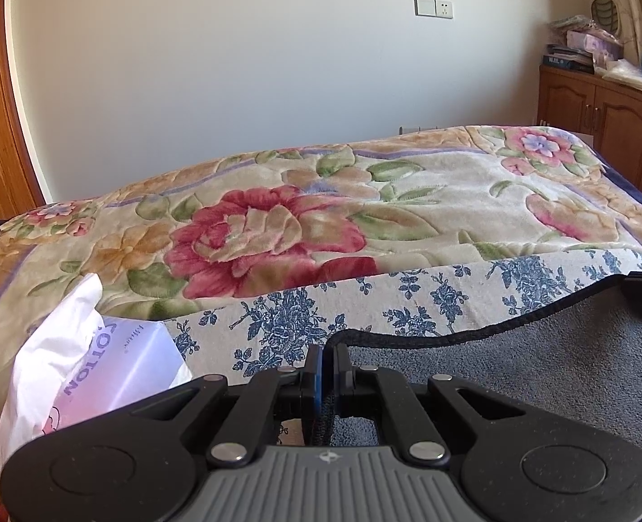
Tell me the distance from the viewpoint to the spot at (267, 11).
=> 41.2 inches
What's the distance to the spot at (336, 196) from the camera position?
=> 19.8 inches
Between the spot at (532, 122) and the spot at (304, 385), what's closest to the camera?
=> the spot at (304, 385)
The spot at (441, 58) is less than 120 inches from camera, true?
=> yes
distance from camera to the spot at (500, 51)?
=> 46.0 inches
